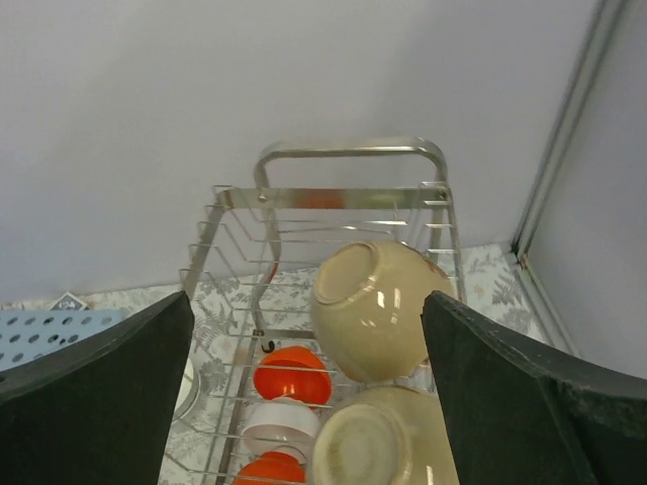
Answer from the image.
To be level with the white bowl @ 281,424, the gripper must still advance 9.4 centimetres.
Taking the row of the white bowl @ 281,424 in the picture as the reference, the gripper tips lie above it.
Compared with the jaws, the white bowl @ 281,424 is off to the left.
